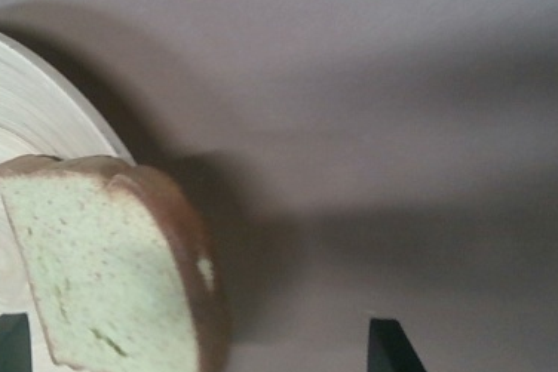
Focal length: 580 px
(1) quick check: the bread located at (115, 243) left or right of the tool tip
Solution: left
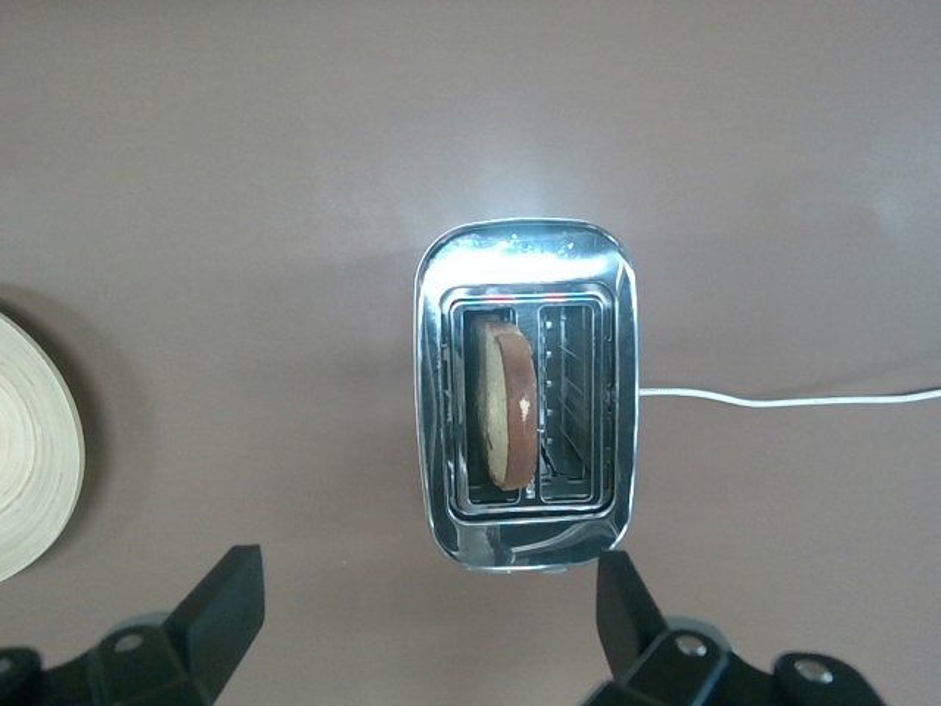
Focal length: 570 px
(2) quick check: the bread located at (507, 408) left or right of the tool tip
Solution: right
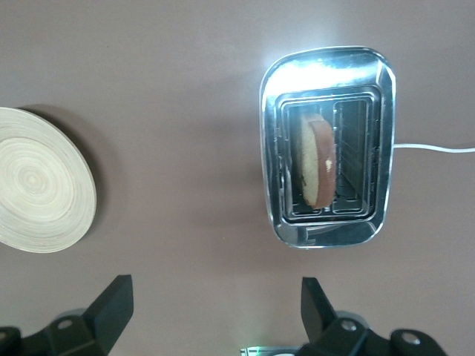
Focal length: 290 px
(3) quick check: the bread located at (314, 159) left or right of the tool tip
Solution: right
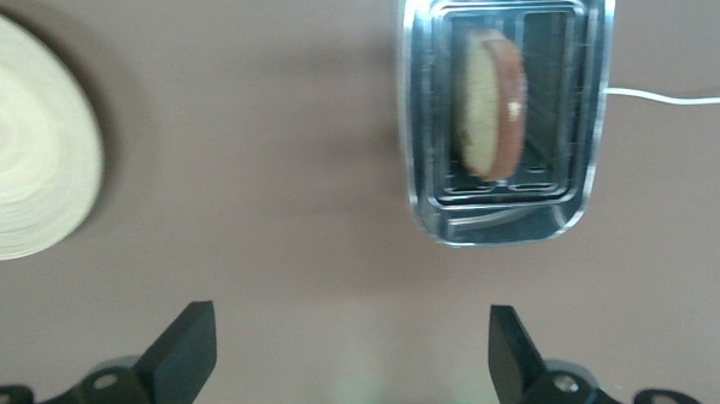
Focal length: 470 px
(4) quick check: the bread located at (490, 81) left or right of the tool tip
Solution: right
